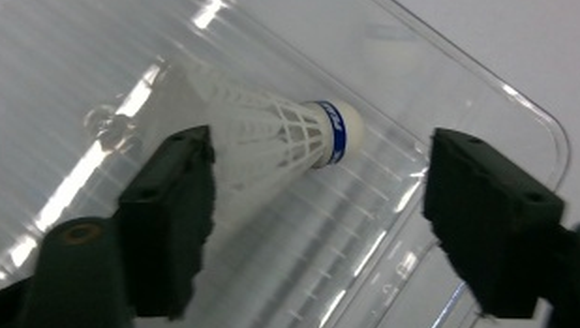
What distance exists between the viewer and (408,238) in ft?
0.59

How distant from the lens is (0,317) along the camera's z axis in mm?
65

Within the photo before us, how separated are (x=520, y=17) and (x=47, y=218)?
0.23 m

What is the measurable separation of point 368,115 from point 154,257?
5.04 inches

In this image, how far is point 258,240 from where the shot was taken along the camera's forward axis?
6.85 inches

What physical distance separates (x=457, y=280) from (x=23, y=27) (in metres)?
0.22

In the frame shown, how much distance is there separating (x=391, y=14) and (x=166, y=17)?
3.97 inches

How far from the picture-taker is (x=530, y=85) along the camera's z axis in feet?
0.61

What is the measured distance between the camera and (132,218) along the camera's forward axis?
0.07 meters

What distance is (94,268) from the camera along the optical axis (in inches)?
2.37

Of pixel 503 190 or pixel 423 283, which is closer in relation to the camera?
pixel 503 190

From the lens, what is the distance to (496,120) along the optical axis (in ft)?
0.61

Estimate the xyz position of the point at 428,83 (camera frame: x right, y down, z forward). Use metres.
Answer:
(0.063, -0.037, 0.183)

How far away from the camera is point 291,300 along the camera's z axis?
0.17m

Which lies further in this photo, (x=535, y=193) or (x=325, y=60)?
(x=325, y=60)

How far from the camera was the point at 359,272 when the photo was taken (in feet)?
0.58

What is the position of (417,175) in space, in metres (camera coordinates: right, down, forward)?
(0.056, 0.005, 0.181)

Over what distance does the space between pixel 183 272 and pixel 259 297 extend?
0.330 ft

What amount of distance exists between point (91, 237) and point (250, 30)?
0.13 meters

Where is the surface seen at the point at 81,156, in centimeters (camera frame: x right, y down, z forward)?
(-8.8, -0.3, 17.0)
